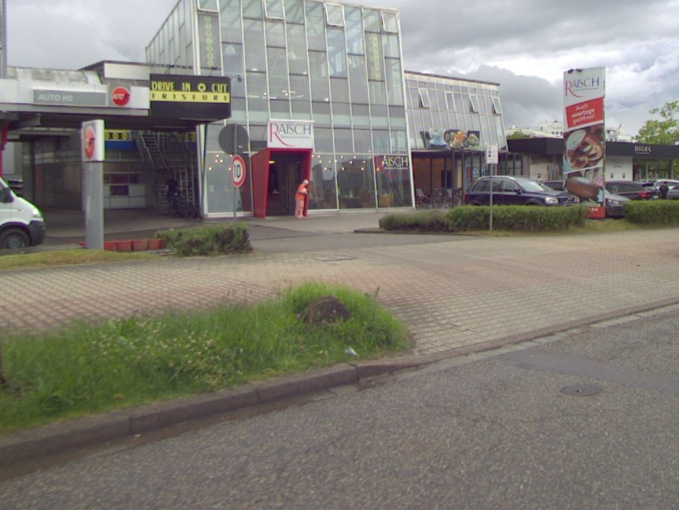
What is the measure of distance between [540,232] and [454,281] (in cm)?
1043

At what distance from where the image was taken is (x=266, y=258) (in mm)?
11974

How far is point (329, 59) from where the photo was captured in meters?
33.0

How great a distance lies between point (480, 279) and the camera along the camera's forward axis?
34.7ft

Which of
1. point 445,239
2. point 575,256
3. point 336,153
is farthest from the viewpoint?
point 336,153

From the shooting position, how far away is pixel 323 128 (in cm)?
3631

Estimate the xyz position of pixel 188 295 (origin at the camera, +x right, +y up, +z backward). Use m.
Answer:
(-1.87, -0.48, -8.29)

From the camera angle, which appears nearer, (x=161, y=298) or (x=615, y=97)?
(x=161, y=298)

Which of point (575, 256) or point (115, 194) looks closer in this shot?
point (575, 256)

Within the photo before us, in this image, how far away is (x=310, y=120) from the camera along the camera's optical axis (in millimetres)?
29667

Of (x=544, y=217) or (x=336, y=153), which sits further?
(x=336, y=153)

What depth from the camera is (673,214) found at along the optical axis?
2688 cm

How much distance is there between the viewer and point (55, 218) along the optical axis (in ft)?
102

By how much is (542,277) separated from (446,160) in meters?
33.7

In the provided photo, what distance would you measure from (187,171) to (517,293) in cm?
2771

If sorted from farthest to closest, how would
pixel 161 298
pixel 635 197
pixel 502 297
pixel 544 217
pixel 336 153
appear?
pixel 336 153, pixel 635 197, pixel 544 217, pixel 502 297, pixel 161 298

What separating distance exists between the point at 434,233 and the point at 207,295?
1095cm

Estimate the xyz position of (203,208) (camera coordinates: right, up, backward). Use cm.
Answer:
(-605, 197, -2965)

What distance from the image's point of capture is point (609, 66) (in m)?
24.5

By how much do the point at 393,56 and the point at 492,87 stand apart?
13651mm

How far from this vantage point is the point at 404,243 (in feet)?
50.9

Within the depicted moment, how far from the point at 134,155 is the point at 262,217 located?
12951 millimetres

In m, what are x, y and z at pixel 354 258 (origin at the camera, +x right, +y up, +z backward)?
(0.28, -0.04, -12.55)
